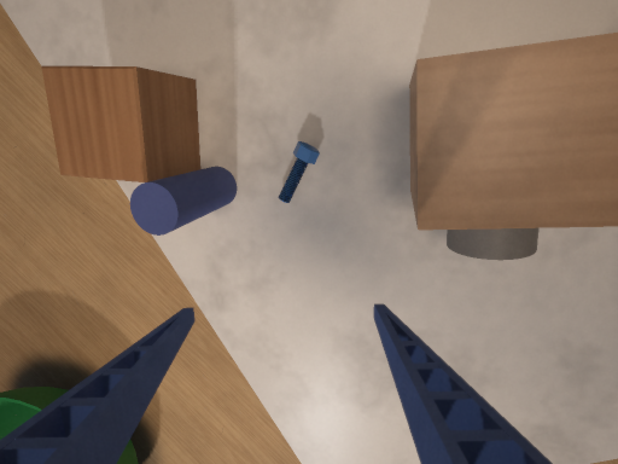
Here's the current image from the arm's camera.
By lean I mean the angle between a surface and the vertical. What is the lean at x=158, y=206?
90 deg.
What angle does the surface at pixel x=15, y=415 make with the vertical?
44 deg.
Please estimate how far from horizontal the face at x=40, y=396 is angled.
67 deg.
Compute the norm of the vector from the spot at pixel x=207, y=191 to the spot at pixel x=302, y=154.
2.2 inches.
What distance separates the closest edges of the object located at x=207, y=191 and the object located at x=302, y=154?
1.2 inches.
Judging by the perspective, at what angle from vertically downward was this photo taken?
22 deg.
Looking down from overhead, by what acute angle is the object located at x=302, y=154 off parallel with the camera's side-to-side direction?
63 deg.
